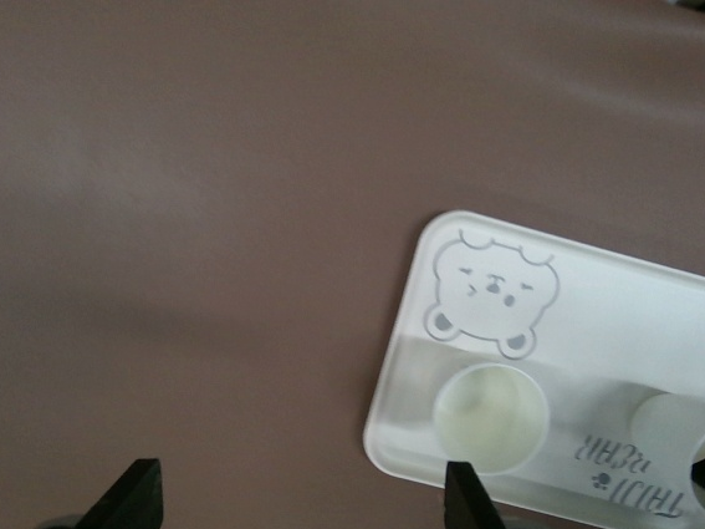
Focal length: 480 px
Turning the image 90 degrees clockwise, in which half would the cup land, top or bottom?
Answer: bottom
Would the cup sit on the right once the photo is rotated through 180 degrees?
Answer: no
